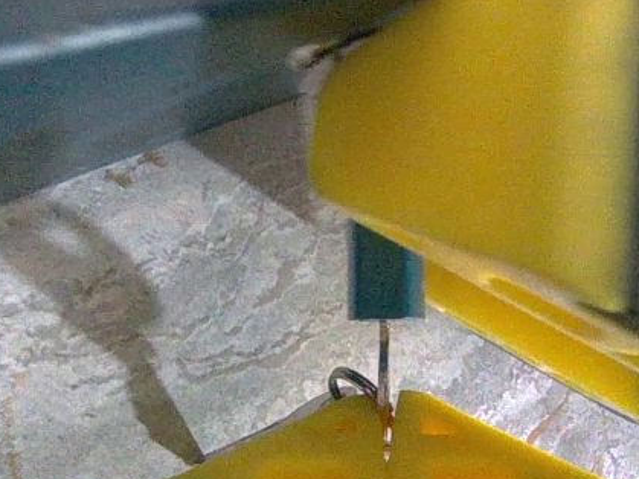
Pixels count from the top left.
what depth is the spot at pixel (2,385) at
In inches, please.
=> 3.6 in
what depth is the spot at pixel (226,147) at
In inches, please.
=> 4.7 in
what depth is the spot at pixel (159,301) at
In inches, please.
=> 4.2 in
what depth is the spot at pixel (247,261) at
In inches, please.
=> 4.7 in
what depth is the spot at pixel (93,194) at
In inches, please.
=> 4.1 in
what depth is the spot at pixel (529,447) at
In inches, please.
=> 2.9 in
